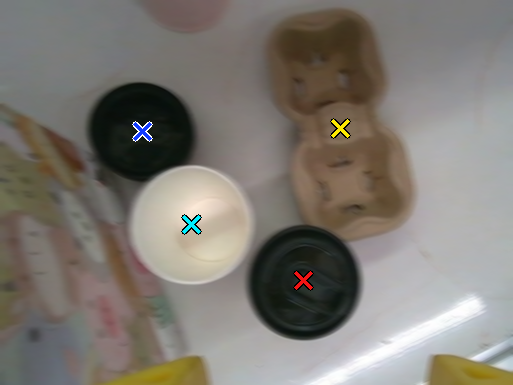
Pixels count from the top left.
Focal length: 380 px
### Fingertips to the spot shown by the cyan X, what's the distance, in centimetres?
29.7 cm

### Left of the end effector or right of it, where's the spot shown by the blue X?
Left

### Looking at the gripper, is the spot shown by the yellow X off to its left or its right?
Right

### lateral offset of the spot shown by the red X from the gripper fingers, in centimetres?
0.9 cm to the left

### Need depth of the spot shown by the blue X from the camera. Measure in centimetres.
35.9 cm

